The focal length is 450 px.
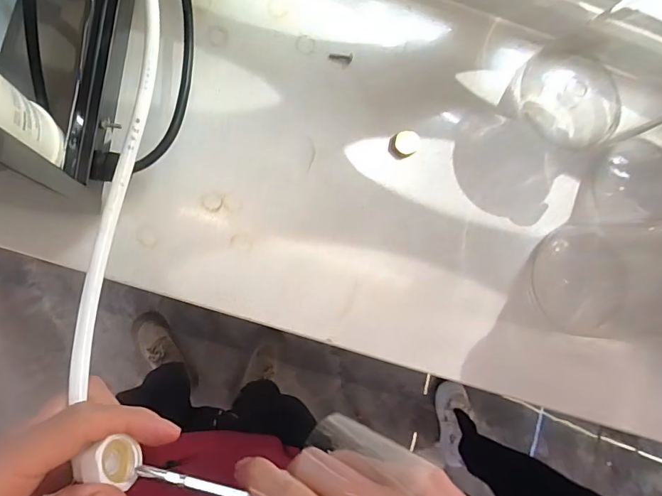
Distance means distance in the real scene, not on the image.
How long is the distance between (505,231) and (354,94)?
19.5 cm

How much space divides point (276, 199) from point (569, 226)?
0.286 m

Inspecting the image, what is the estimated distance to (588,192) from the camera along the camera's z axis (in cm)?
48.5

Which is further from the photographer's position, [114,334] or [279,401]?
[114,334]

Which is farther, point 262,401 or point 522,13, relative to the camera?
point 262,401

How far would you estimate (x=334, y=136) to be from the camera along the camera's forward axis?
1.425 ft

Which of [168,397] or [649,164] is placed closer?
[649,164]

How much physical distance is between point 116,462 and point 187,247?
217 mm

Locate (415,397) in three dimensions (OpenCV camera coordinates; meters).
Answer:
(0.251, 0.469, 1.477)

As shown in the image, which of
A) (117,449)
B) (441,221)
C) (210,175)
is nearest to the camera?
(117,449)

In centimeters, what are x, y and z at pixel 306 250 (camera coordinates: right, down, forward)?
(-2.6, 0.2, 42.3)

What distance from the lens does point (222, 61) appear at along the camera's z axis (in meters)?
0.405

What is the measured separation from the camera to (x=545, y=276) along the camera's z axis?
1.580 ft

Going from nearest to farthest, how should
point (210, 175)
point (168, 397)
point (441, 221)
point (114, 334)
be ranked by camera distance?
point (210, 175) < point (441, 221) < point (168, 397) < point (114, 334)

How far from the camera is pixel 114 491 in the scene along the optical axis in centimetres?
18.5

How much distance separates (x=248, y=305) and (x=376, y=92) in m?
0.238

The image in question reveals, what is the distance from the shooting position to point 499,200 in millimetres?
467

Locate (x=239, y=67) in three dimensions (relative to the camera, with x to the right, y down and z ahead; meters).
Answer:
(-0.087, -0.170, 0.409)

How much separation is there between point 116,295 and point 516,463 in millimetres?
1181

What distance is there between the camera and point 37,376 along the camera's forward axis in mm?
1197

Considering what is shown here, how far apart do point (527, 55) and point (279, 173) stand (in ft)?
0.892

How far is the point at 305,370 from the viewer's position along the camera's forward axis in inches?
59.76

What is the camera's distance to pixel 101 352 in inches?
47.14
